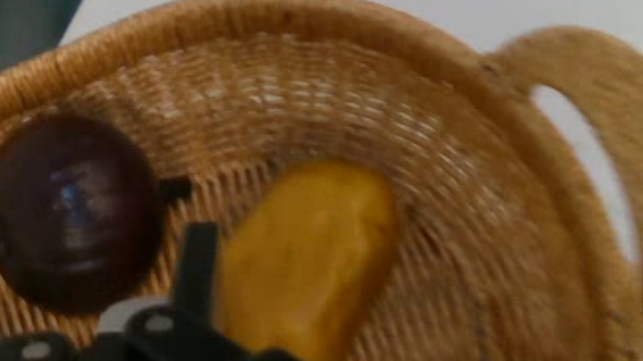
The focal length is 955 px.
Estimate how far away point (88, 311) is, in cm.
37.3
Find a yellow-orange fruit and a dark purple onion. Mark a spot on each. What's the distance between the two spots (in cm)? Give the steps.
Yellow-orange fruit: pixel (306, 258), depth ≈ 34.2 cm
Dark purple onion: pixel (71, 211), depth ≈ 35.2 cm
Offset across the image ≈ 8.7 cm
Depth offset = 35.2 − 34.2 = 1.0 cm
Straight-line distance = √(offset across the image² + depth offset²) = √(8.7² + 1.0²) = 8.8 cm
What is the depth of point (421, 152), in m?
0.39
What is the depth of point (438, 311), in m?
0.37
